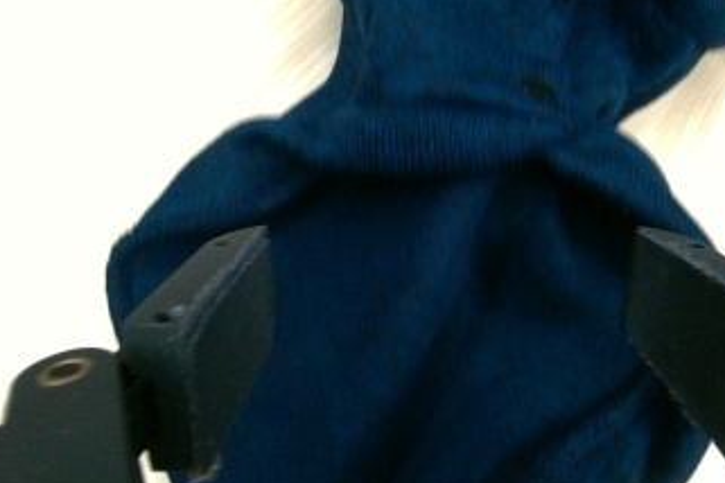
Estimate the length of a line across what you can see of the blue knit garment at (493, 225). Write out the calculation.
Real size ≈ 21.4 cm
Edge pixels: (136, 225), (696, 225)
Size in pixels = 696 - 136 = 560 px
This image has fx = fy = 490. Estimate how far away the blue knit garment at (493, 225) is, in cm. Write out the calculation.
Distance from the camera = focal length * real size / size in pixels = 490 * 21.4 / 560 = 18.7 cm
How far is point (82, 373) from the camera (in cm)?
6.4
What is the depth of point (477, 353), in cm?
17.5
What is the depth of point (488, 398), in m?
0.167
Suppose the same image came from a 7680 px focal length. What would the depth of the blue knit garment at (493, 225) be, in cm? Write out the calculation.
Distance from the camera = focal length * real size / size in pixels = 7680 * 21.4 / 560 = 293.5 cm
